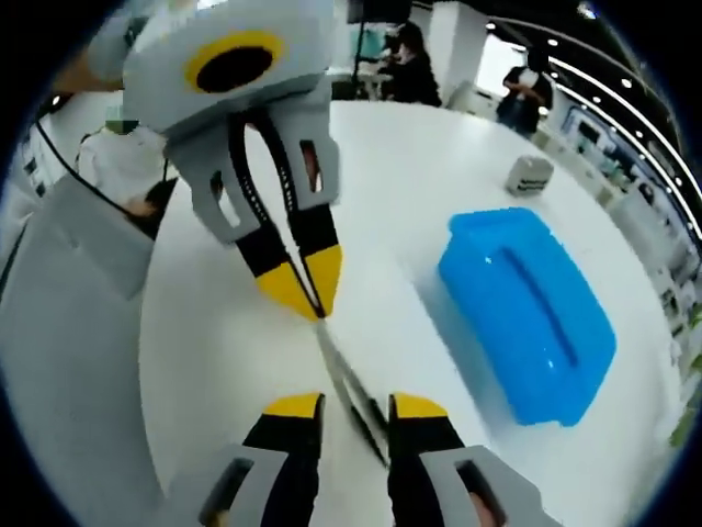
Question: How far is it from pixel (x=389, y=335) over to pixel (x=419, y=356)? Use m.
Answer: 0.026m

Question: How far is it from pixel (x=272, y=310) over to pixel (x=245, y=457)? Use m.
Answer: 0.122m

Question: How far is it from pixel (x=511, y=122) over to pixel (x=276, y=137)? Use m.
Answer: 2.286m

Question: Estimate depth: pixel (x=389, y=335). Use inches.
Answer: 6.3in

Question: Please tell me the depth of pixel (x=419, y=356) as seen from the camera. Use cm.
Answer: 15.1cm

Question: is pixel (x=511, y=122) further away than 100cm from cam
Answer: yes

